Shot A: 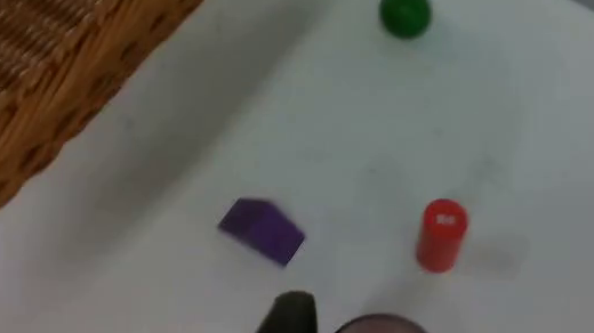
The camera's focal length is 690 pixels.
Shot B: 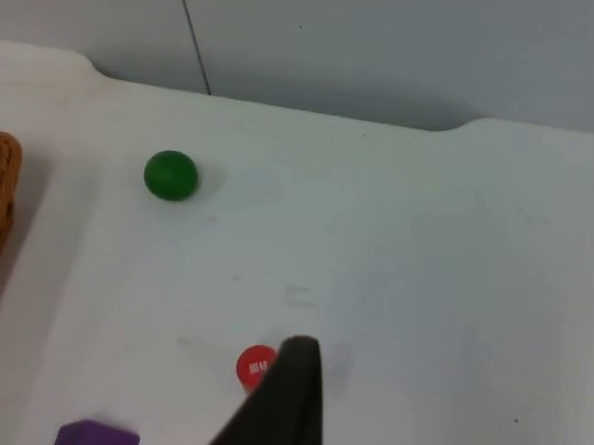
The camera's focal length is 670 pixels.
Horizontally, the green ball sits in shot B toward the left.
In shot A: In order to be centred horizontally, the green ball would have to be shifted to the left.
